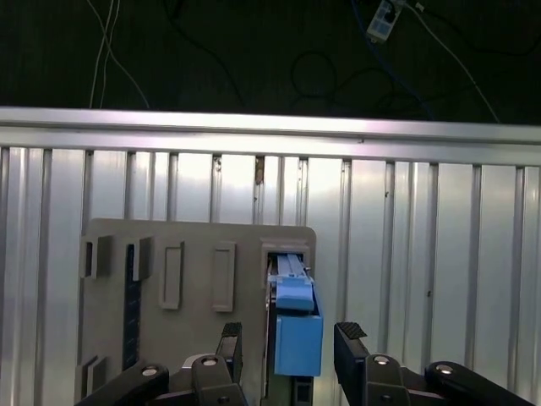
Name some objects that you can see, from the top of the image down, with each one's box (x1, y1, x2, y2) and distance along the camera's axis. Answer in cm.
- white power strip: [367, 0, 405, 43], 113.0 cm
- gray plastic panel: [76, 219, 315, 405], 30.0 cm

